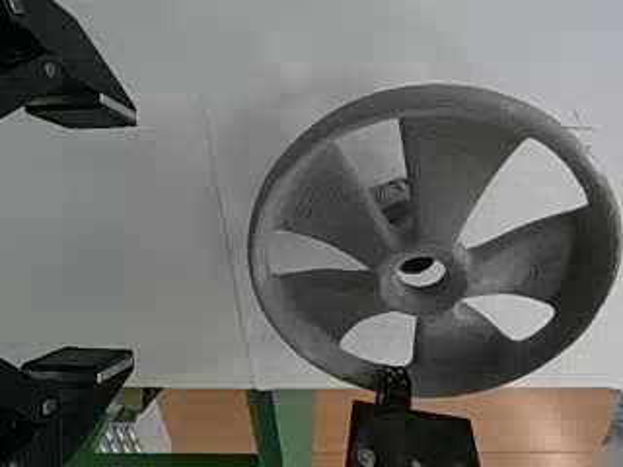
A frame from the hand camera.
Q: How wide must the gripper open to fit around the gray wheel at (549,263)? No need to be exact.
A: Approx. 27 cm
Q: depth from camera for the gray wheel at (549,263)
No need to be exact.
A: Approx. 34 cm
